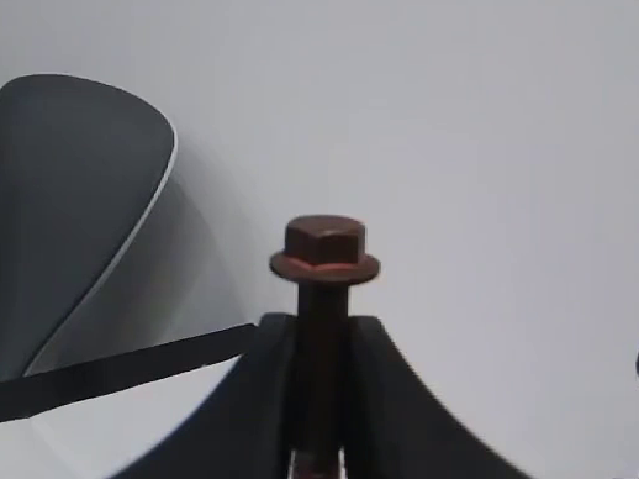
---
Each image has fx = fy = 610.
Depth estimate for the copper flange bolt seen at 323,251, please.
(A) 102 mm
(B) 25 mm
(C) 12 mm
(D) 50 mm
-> A
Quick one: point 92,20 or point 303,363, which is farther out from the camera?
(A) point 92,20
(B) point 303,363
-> A
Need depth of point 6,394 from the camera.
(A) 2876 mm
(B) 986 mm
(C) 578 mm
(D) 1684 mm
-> C
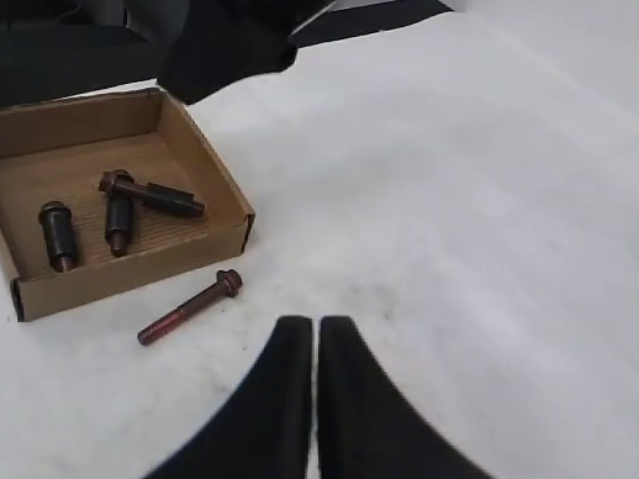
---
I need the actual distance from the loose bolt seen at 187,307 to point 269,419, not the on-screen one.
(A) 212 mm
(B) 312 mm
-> B
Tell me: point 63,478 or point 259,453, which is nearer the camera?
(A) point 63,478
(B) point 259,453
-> B
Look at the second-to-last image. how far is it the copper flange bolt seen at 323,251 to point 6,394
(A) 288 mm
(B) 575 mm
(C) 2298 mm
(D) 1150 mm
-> B
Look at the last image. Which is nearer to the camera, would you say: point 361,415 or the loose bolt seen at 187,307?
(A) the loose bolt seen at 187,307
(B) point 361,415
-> B
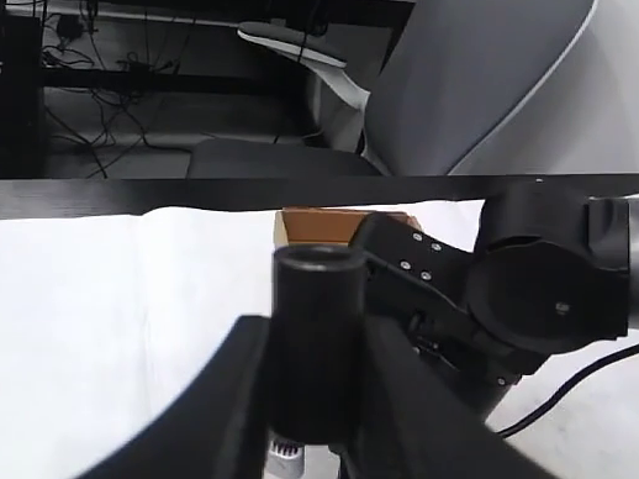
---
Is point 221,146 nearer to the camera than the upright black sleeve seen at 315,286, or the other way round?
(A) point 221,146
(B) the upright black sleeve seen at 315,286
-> B
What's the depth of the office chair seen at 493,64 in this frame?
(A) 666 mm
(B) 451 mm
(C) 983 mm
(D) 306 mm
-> C
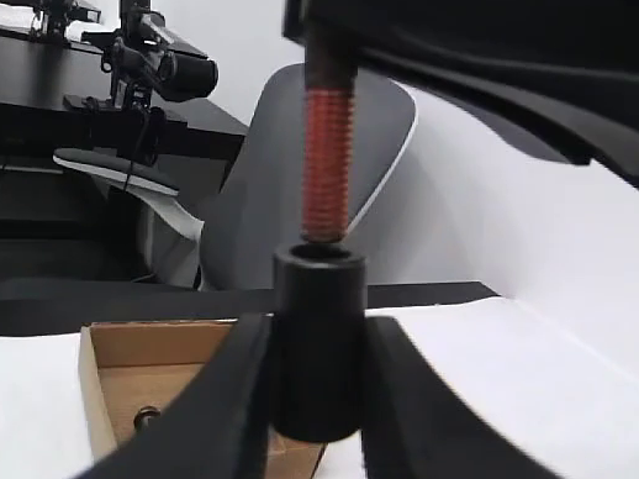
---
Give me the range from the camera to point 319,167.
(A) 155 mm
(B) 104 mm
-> B
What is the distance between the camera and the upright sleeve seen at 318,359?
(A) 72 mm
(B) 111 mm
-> B
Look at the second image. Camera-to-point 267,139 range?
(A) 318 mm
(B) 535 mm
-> B
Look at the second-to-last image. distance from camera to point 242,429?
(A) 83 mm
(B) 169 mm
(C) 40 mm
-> A
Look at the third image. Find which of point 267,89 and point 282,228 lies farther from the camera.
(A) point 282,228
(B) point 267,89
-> B
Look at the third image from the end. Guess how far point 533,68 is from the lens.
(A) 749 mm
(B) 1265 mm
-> A
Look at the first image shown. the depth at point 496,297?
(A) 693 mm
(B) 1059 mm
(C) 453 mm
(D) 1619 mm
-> A
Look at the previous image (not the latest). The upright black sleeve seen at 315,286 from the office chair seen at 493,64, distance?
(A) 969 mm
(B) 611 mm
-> A
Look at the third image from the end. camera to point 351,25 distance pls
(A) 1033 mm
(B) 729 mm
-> B
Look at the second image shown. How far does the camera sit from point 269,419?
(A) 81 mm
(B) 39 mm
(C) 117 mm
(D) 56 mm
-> A
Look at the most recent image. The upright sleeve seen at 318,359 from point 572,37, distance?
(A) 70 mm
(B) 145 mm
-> A
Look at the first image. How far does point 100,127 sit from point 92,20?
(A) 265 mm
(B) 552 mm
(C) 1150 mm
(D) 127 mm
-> A
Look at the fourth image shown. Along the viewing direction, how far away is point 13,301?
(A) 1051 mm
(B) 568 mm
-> B
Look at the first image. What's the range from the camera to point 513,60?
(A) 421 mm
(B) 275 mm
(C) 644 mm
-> C
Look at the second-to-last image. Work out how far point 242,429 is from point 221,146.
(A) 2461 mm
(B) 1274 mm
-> B
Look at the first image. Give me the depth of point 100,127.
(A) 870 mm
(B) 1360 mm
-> A
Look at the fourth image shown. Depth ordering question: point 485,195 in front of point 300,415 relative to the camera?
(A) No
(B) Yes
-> A
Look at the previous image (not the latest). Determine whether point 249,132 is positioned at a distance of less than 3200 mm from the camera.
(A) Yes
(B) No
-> A
